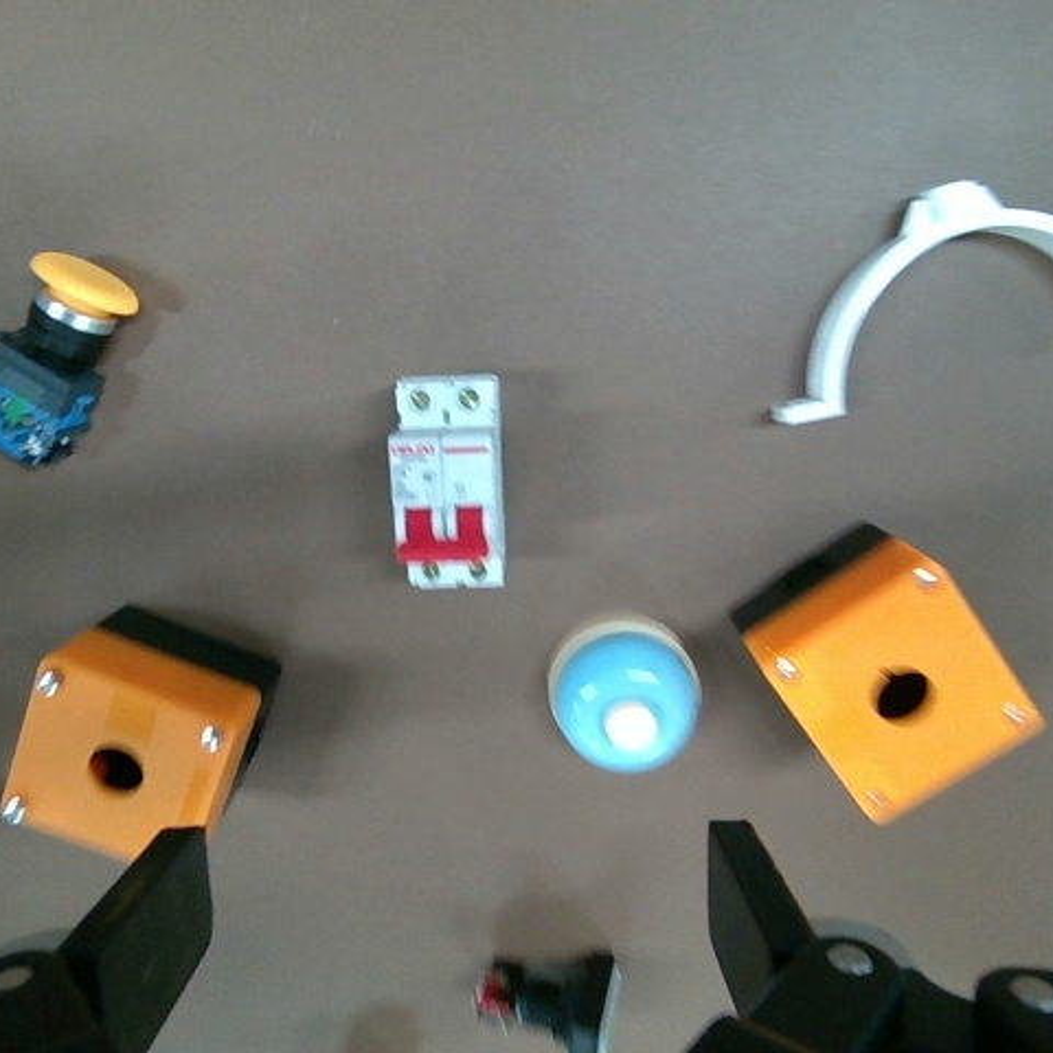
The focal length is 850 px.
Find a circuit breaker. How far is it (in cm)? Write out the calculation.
Pixel: (444, 448)
Endpoints: (442, 376), (450, 586)
Apparent span = sqrt((450 - 442)^2 + (586 - 376)^2) = 210 px
Physical span ≈ 7.7 cm
Distance = focal length * physical span / apparent span = 850 * 7.7 / 210 = 31.2 cm
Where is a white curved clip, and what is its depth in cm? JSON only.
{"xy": [955, 209], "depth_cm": 30.9}
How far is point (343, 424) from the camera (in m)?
0.349
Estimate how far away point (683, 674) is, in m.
0.343
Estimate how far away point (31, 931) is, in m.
0.417
